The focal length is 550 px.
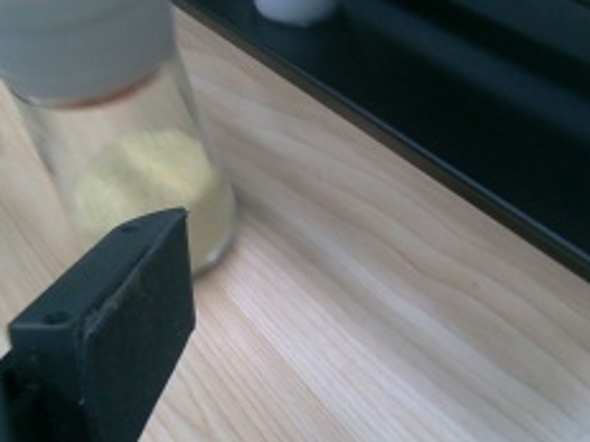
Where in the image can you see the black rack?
(573, 110)

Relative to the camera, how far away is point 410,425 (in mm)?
216

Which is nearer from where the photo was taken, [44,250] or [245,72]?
[44,250]

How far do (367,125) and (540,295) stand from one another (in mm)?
124

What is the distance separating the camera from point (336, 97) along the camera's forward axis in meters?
0.30

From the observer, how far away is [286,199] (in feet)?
0.94

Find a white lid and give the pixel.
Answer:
[108,85]

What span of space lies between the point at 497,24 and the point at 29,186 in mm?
289

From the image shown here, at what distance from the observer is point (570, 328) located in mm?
233

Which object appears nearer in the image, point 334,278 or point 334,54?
point 334,278

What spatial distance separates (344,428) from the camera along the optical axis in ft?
0.71

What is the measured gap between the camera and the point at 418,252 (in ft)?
0.86

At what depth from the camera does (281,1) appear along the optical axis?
0.33 m

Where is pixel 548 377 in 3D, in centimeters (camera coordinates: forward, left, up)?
(22.2, -10.5, -6.5)

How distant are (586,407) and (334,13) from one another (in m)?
0.26

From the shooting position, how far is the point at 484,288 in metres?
0.25

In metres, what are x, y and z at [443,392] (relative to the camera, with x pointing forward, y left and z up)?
(0.222, -0.061, -0.070)

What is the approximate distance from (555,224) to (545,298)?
3.4 centimetres

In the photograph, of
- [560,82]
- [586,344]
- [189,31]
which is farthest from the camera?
[189,31]
